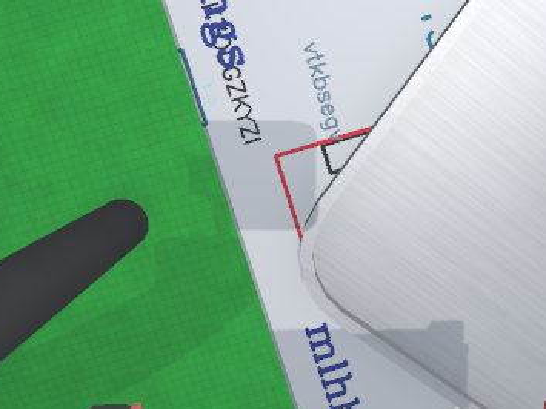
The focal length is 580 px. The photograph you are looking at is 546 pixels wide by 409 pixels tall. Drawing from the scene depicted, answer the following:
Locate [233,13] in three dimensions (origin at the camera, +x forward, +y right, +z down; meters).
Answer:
(0.245, -0.017, -0.080)

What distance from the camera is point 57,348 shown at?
112.0 centimetres

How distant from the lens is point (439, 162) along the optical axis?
9.72 inches

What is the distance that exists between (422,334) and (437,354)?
0.040 feet

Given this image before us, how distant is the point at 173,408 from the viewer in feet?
3.699

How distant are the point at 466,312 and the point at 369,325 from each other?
0.146 feet

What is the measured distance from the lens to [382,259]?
25.7 cm

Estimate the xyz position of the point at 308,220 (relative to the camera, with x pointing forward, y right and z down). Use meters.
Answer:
(0.249, 0.015, 0.007)

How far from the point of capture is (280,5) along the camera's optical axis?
24.2 centimetres

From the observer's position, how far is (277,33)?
9.64 inches

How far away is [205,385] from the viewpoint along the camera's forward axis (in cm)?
111.4

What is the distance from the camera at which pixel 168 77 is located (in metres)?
1.009
